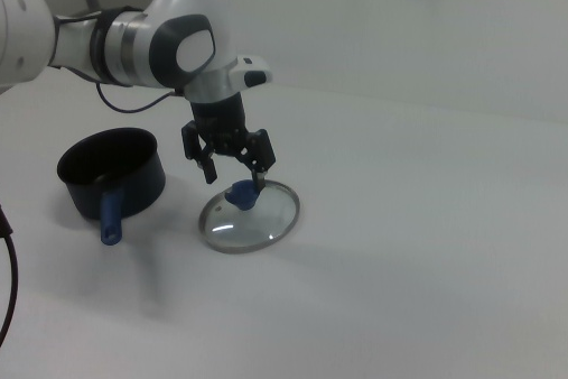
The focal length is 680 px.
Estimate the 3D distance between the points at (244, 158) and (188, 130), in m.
0.103
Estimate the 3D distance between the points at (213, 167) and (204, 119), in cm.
13.4
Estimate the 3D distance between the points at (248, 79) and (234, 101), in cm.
4.0
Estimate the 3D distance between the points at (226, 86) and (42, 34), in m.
0.327
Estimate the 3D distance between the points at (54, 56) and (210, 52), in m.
0.189
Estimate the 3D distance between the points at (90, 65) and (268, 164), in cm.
29.1
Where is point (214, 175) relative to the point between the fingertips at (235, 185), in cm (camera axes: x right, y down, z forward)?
-3.7, -1.5, 1.9
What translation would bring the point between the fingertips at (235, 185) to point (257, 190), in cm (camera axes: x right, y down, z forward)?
3.7, 0.4, -3.2
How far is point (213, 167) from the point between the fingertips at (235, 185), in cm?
4.9
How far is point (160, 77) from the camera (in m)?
0.843
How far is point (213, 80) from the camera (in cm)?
94.2
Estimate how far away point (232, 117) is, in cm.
98.6
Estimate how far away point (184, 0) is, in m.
0.872
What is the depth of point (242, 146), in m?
1.016
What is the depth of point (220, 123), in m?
0.981
